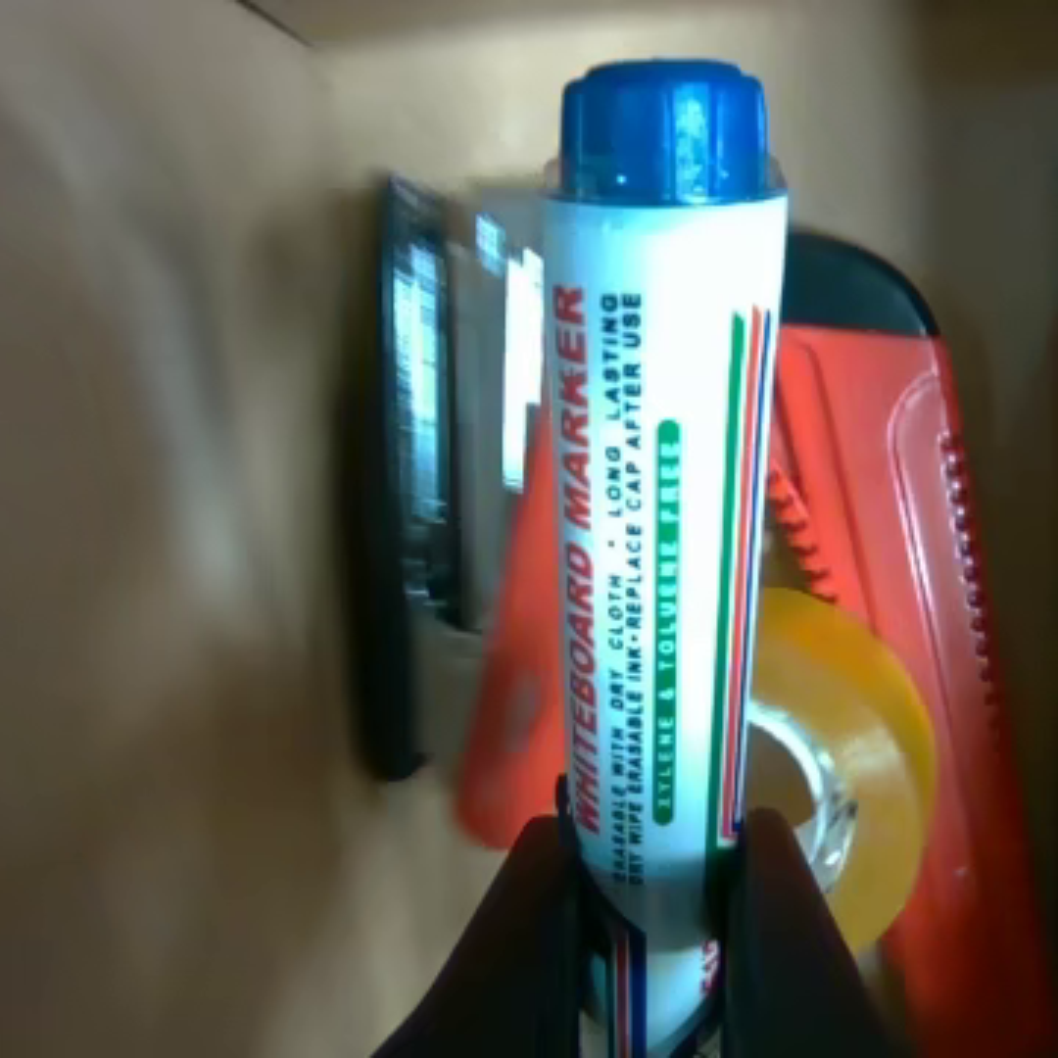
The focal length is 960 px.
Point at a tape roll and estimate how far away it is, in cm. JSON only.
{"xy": [836, 709], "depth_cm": 13.3}
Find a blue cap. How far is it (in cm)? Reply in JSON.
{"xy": [665, 116], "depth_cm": 5.6}
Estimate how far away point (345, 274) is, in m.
0.154
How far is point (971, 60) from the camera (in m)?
0.139
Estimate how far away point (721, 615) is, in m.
0.070
